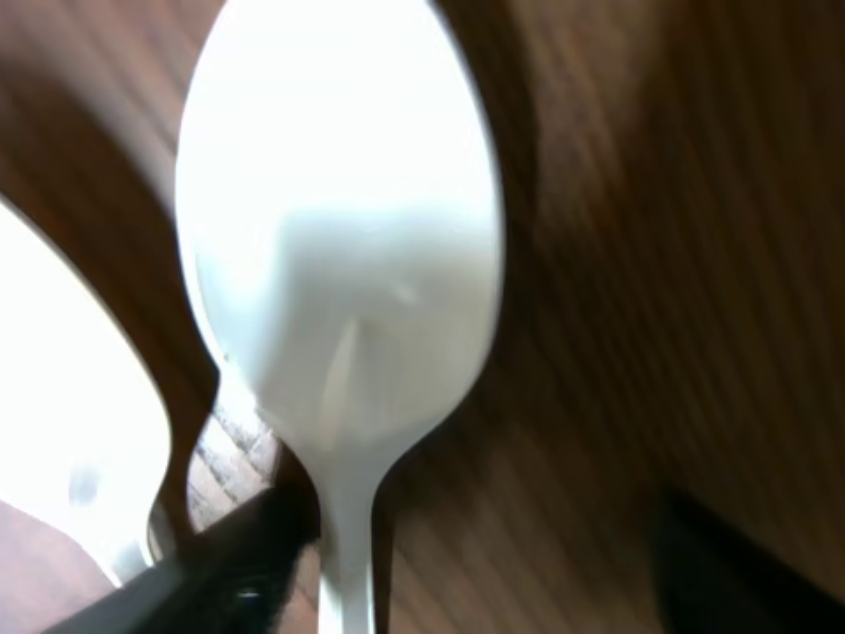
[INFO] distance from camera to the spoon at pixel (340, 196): 6.6 centimetres
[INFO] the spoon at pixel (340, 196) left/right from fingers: left 1.4 centimetres
